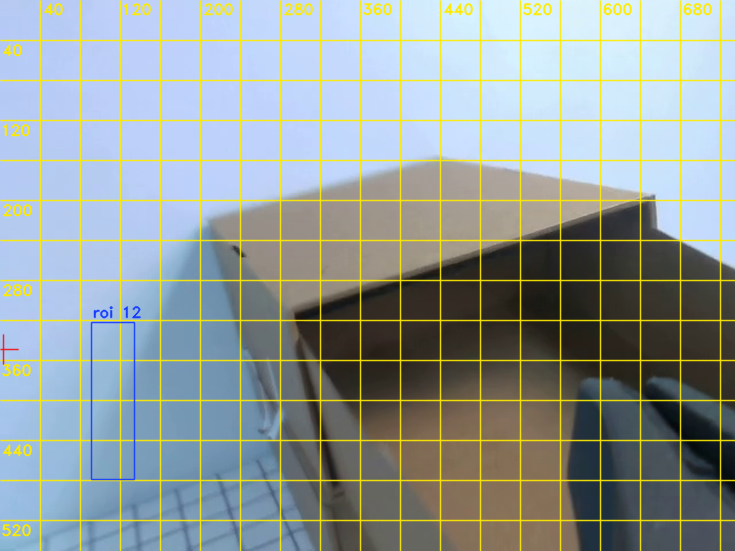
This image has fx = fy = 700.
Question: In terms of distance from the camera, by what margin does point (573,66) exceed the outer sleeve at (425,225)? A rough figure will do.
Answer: 164 millimeters

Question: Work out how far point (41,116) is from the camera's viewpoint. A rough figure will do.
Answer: 480 millimeters

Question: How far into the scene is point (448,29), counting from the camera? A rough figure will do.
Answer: 552 millimeters

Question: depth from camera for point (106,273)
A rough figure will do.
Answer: 537 millimeters

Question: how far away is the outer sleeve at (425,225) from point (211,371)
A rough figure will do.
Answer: 260 millimeters

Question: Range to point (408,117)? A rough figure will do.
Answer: 568 millimeters

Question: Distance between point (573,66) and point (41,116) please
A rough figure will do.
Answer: 421 millimeters

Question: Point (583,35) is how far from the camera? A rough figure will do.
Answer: 593 millimeters

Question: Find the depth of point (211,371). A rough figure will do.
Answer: 598 millimeters

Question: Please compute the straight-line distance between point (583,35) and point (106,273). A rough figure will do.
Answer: 435 millimeters

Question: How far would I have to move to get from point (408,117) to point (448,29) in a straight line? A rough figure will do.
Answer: 74 millimeters

